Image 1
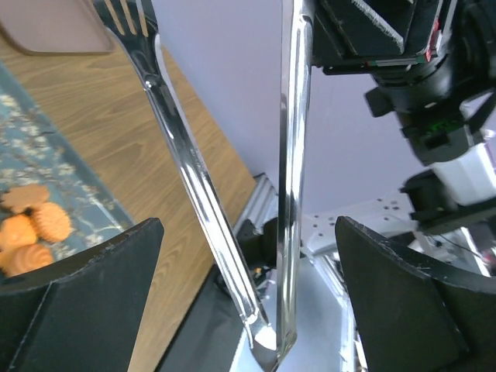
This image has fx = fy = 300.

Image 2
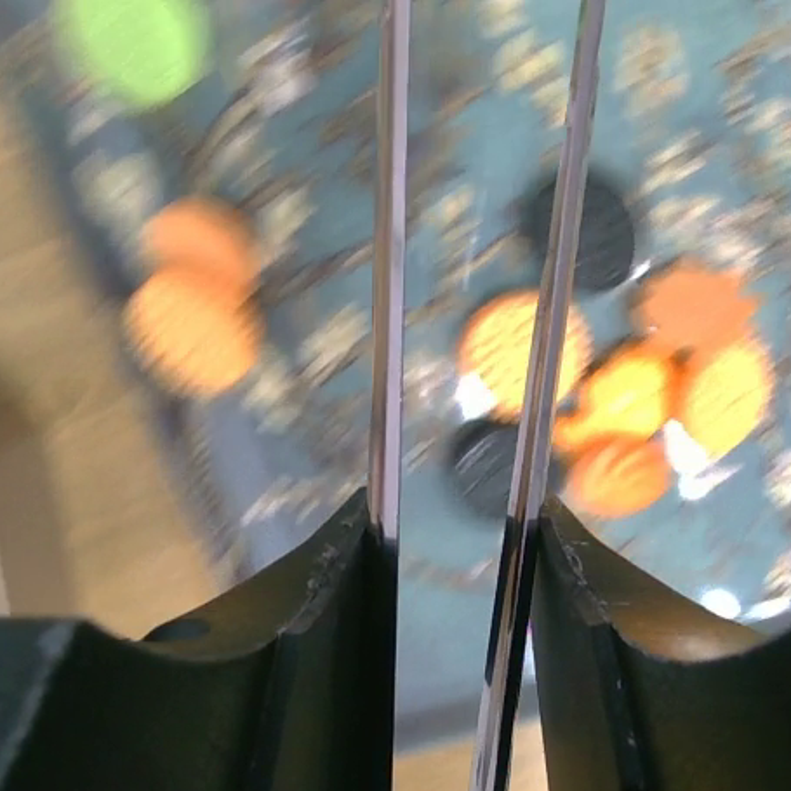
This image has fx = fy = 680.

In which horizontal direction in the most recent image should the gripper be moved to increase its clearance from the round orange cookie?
right
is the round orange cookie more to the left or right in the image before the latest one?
left
